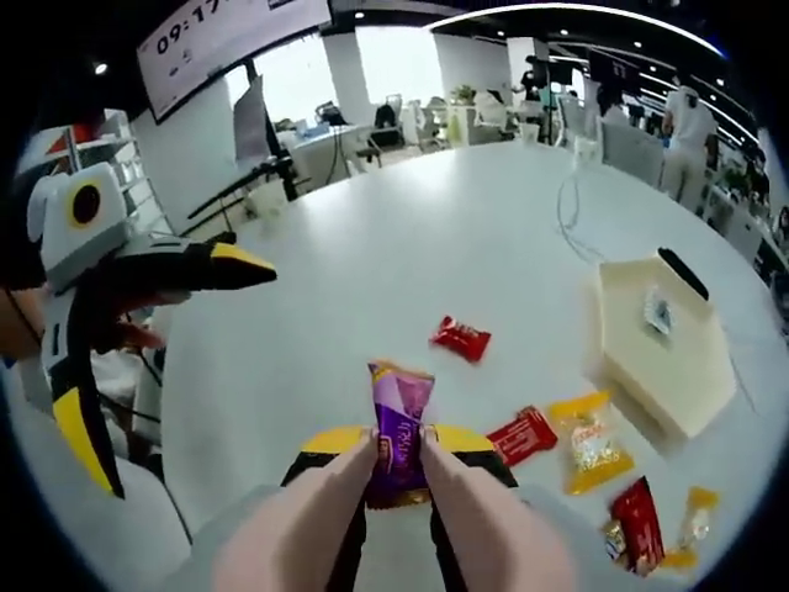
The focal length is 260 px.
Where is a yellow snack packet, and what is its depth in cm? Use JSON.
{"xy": [588, 444], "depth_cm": 11.7}
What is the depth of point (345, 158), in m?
1.862
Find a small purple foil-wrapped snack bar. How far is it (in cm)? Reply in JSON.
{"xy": [400, 426], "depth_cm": 11.2}
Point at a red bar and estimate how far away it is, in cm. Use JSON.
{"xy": [522, 435], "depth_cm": 14.0}
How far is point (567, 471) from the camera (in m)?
0.122
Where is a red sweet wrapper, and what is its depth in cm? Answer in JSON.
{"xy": [460, 338], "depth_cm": 20.8}
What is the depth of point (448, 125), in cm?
329.9
